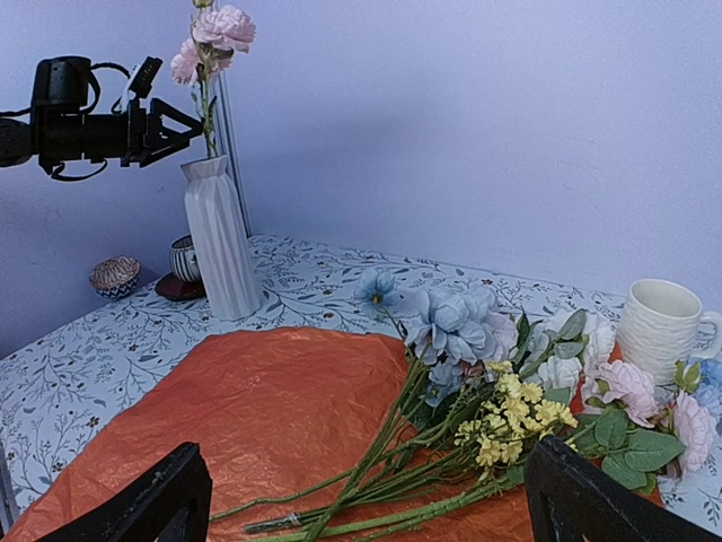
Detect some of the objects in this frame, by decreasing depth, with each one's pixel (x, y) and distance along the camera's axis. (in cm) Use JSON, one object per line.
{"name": "patterned bowl", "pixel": [116, 278], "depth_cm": 72.2}
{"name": "ceramic cup", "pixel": [184, 265], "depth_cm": 64.6}
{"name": "white vase", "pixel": [214, 218], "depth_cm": 49.6}
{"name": "blue flower", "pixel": [376, 291], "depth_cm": 49.5}
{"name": "orange paper sheet", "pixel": [280, 412], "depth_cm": 34.9}
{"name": "blue flower", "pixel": [446, 377], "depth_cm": 33.0}
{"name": "blue flower", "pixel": [456, 325], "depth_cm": 31.1}
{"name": "white flower", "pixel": [557, 373], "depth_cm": 30.8}
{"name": "ceramic cup", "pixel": [659, 323], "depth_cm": 29.8}
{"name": "yellow flower", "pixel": [493, 366], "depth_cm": 29.1}
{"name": "yellow flower", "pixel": [530, 392], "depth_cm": 27.2}
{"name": "yellow flower", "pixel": [509, 384], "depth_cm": 27.0}
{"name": "yellow flower", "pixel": [516, 408], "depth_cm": 26.8}
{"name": "yellow flower", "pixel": [547, 412], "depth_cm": 24.7}
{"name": "yellow flower", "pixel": [510, 451], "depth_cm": 23.8}
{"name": "yellow flower", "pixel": [489, 454], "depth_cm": 23.6}

